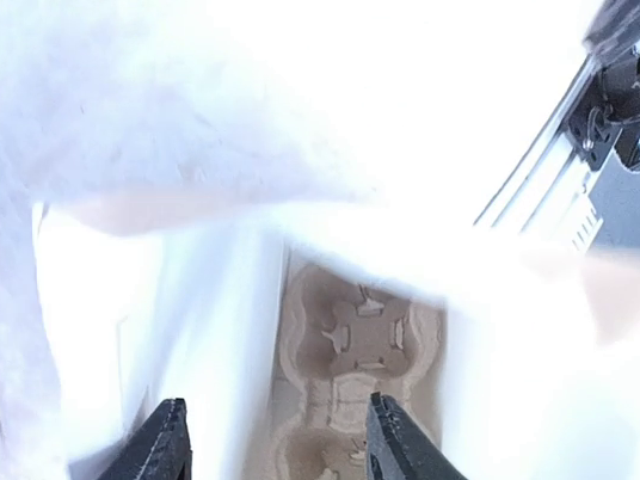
What's the camera's distance to the moulded cup carrier located at column 349, row 357? Roughly is fine. about 0.32 metres
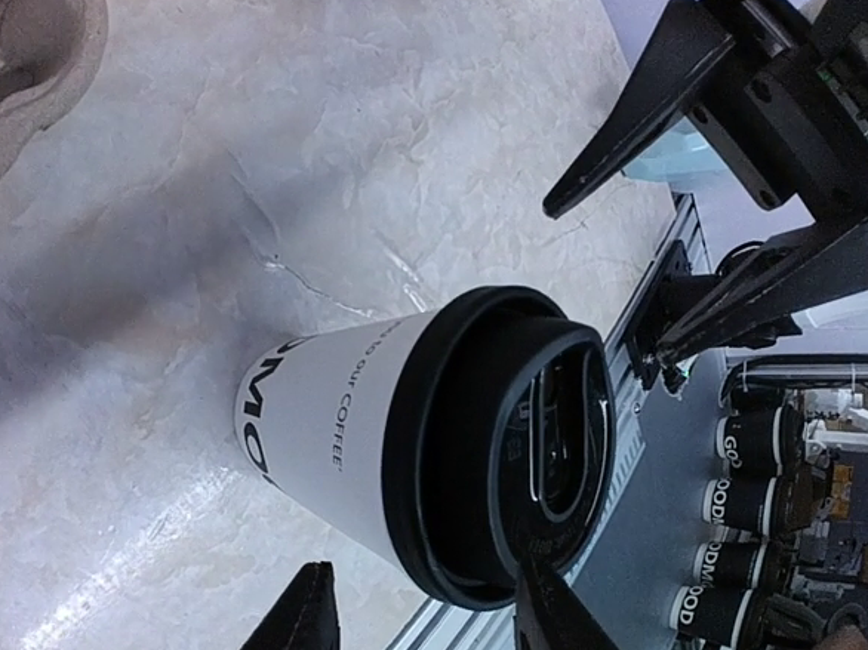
What's the camera's distance to the black plastic lid located at column 456, row 458? Roughly is fine. about 0.11 metres
